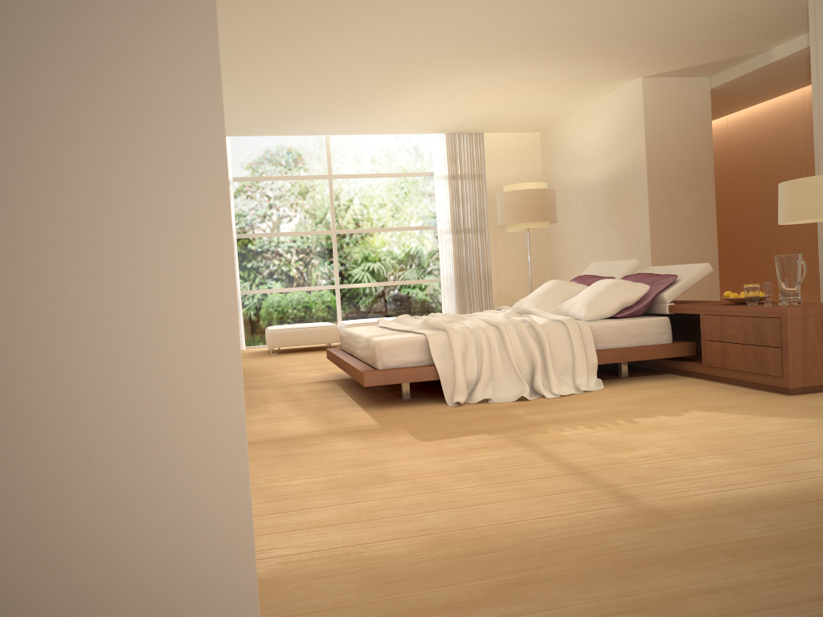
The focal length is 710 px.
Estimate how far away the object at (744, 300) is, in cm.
505.3
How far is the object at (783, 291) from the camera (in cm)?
457.9
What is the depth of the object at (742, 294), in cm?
506.7
